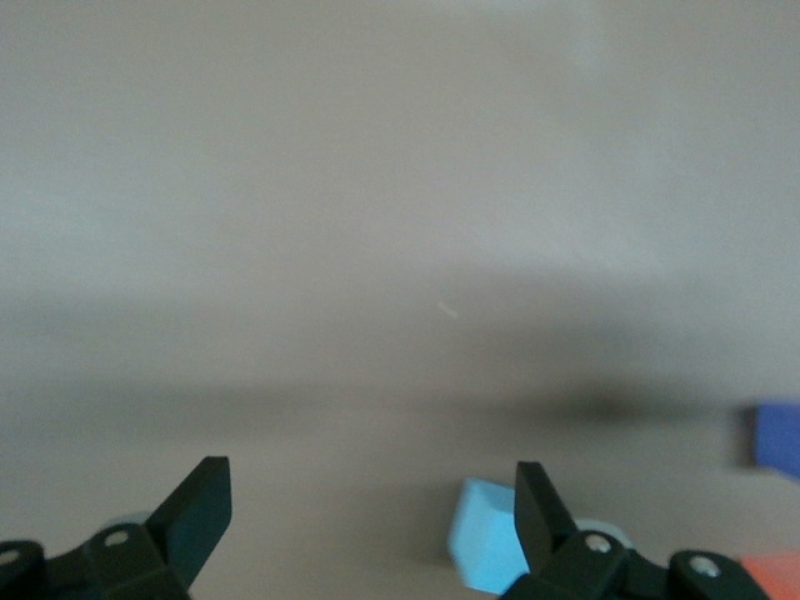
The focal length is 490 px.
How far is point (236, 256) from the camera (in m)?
0.363
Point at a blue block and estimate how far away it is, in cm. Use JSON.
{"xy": [776, 444], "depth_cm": 39.6}
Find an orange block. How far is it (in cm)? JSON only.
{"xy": [768, 565], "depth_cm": 42.5}
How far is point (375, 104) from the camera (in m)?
0.371
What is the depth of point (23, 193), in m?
0.342
